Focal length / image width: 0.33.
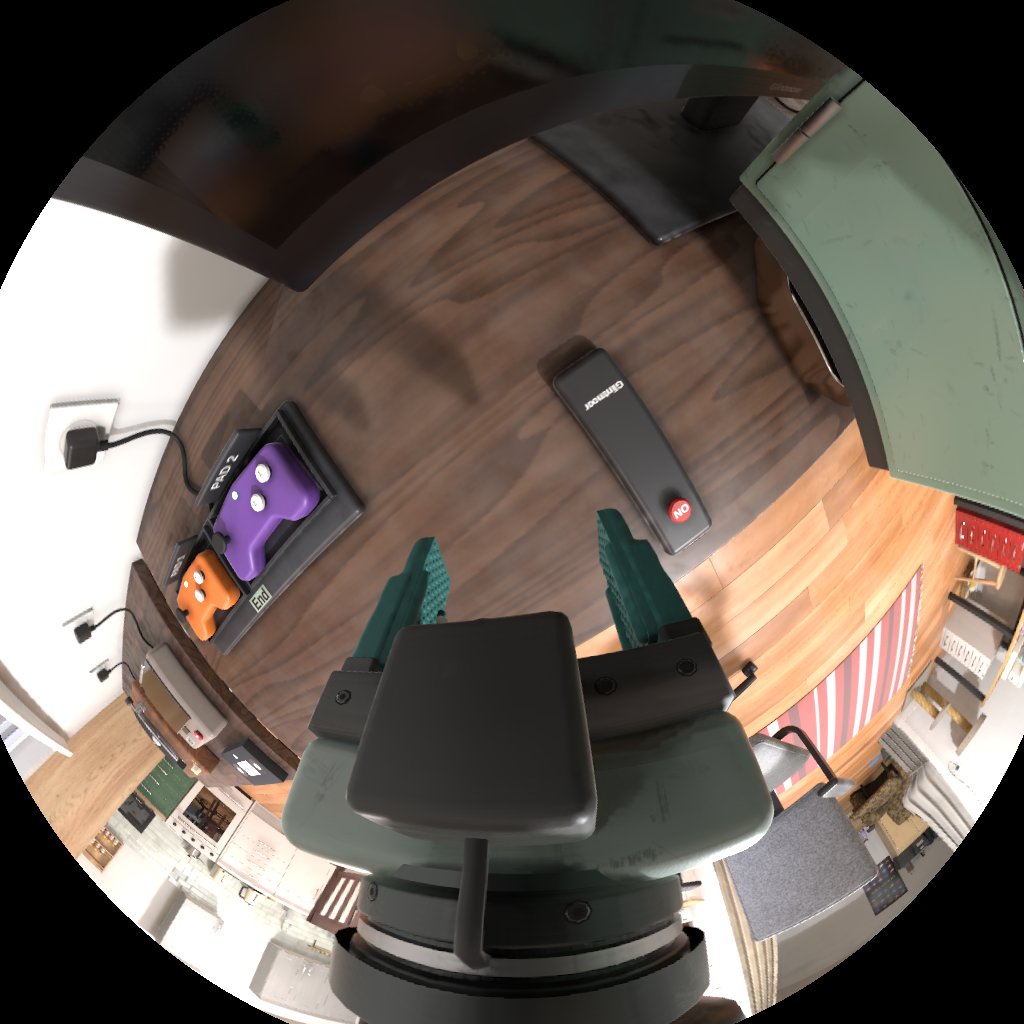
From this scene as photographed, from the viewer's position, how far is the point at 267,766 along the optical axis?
0.366 meters

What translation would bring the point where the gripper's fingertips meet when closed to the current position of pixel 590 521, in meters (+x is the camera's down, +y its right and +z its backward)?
(-0.010, 0.055, -0.090)

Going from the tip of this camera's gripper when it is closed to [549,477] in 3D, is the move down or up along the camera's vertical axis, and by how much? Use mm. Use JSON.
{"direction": "up", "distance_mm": 42}

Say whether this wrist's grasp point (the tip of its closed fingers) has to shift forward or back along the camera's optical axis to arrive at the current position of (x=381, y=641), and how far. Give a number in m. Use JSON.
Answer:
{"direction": "back", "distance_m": 0.062}

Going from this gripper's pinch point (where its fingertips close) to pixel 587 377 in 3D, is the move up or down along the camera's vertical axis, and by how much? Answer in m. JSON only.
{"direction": "up", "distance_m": 0.106}

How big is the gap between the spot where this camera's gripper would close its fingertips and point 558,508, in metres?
0.097

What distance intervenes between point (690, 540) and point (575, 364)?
152 mm

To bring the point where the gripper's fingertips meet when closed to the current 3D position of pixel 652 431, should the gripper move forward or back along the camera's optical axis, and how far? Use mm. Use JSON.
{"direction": "forward", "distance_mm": 54}

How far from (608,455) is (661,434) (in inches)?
1.62

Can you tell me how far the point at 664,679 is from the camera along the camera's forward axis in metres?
0.058

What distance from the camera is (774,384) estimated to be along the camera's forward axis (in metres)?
0.210

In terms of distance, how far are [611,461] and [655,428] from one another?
1.54 inches

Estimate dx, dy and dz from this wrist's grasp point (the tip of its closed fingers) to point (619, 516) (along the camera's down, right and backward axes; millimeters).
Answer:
(-15, 42, 19)

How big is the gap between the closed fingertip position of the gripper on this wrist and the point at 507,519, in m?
0.095

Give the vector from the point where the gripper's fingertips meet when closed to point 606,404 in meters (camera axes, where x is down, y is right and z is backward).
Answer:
(-0.089, 0.059, -0.053)

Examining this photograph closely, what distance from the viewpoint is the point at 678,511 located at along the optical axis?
0.703 feet

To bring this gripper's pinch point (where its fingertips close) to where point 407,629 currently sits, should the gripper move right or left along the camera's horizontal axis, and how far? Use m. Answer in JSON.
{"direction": "left", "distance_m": 0.022}

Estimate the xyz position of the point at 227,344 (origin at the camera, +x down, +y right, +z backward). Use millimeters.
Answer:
(-171, -291, -226)

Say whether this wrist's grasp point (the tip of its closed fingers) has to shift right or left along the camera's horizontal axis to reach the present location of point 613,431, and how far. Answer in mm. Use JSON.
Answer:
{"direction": "right", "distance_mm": 64}

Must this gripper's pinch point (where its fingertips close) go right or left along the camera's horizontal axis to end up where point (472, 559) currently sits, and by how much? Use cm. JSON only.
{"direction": "left", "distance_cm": 3.4}
